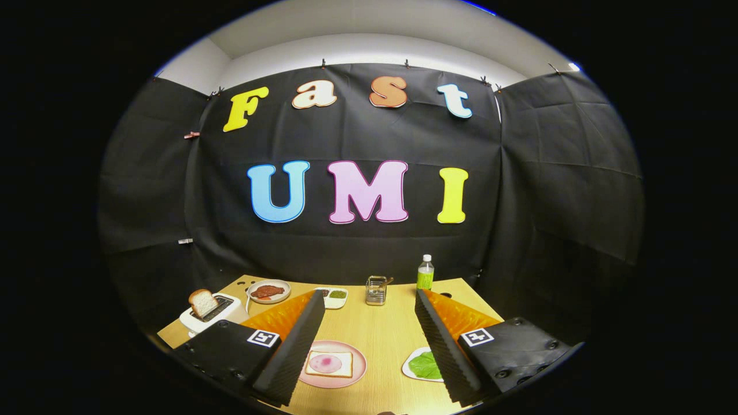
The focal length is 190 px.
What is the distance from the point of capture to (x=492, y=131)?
90.8 centimetres

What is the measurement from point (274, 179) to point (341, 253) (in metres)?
0.514

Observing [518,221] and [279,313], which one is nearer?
[279,313]

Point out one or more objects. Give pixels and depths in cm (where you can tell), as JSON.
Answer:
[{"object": "wooden table", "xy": [380, 335], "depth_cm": 44.1}, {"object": "leafy greens", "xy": [426, 367]}]

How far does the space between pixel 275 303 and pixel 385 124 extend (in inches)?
40.92

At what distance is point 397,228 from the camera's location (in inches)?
33.81

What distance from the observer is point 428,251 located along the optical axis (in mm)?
880

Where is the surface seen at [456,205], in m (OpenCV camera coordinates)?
(0.442, -0.014, 0.885)

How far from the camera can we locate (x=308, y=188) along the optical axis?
82.9 cm

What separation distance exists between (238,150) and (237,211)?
37.8 centimetres

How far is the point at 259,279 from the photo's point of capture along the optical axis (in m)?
0.822

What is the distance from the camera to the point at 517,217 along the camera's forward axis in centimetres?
81.3

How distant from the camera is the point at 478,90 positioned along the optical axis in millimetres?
907

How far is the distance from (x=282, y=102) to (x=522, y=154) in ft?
4.584

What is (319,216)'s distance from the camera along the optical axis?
83.7 cm

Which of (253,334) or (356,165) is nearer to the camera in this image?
(253,334)

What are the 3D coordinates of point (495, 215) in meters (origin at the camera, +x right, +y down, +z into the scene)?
(0.738, 0.042, 0.931)

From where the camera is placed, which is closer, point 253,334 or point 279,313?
point 253,334
